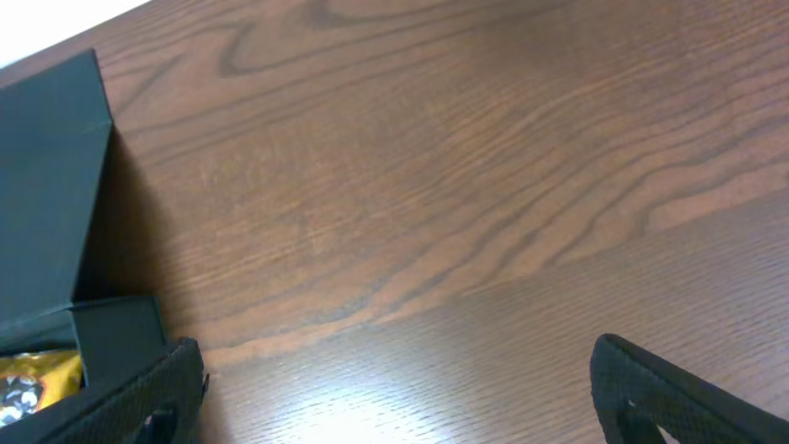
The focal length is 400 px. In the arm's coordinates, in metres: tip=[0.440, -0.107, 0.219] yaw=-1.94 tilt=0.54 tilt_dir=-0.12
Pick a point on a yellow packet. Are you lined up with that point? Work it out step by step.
Yellow packet: pixel (40, 375)
Where the gripper would land: (433, 291)
Offset right in the image ≈ -0.328 m
Offset up in the image ≈ -0.075 m
Image right, in the arm's axes = (cos(yaw), sin(yaw)) = (cos(-1.94), sin(-1.94)) = (-0.361, -0.933)
Image up, in the arm's axes = (-sin(yaw), cos(yaw)) = (0.933, -0.361)
Move = offset right · image right + offset up · image up = -0.328 · (-0.361, -0.933) + (-0.075) · (0.933, -0.361) = (0.048, 0.333) m
New position = tip + move = (0.440, -0.107) + (0.048, 0.333) = (0.488, 0.226) m
Distance to move = √(0.048² + 0.333²) = 0.336 m
Lined up (within 0.02 m)? 0.336 ≥ 0.02, so no
